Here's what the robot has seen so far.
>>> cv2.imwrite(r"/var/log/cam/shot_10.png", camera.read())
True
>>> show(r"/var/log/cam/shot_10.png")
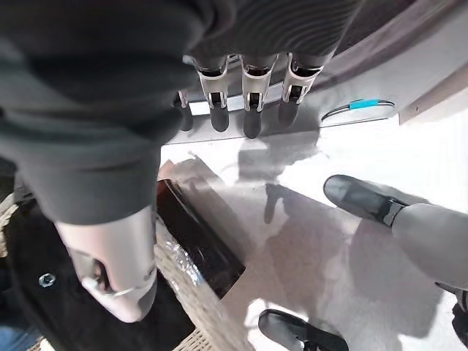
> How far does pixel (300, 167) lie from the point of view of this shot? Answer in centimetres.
56.2
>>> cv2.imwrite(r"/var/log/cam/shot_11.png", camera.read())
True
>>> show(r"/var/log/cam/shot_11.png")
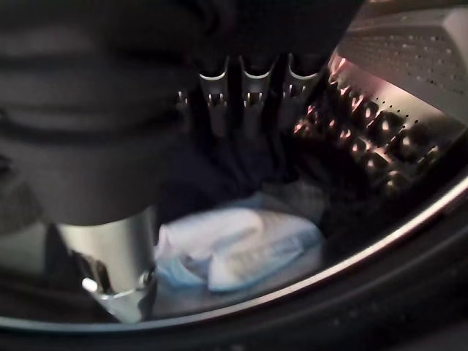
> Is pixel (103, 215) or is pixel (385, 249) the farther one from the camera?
pixel (385, 249)
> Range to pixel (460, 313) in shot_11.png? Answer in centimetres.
11.3
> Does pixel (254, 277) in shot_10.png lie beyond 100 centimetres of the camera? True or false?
false
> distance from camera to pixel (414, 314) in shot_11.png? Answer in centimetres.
11.2
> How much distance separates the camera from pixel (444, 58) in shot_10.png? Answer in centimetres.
22.8
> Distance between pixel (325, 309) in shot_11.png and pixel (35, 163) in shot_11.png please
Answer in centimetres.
12.5
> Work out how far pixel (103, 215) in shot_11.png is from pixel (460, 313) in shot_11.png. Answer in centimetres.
16.9
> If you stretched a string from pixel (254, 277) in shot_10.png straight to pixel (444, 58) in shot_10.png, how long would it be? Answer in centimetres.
53.6
